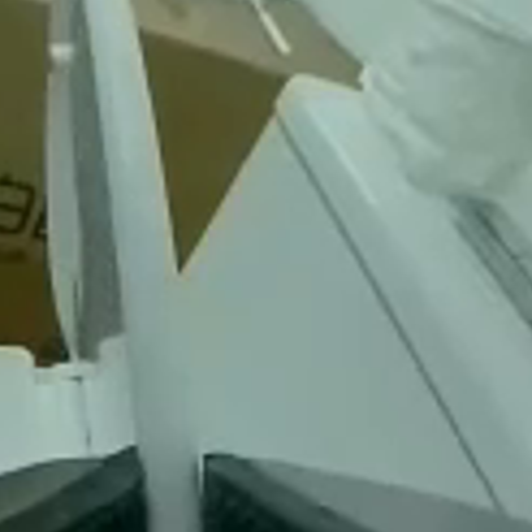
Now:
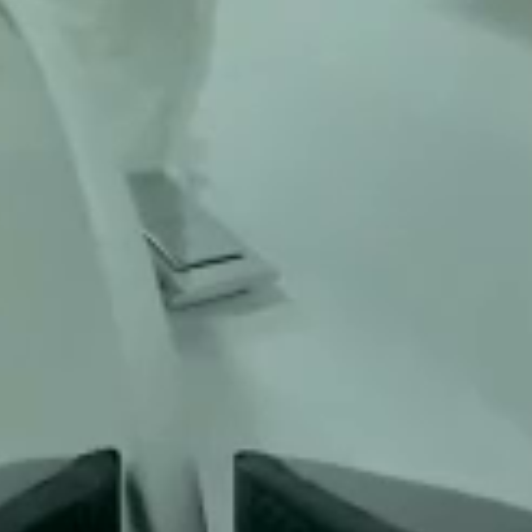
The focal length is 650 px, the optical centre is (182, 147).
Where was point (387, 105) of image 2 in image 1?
out of view
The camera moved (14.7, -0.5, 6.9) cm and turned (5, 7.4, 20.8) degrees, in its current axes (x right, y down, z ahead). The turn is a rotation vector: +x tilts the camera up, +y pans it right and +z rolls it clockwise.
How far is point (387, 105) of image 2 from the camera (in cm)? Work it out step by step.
Match in image 1: out of view, so can't triangulate
Estimated depth ≈ 43.0 cm
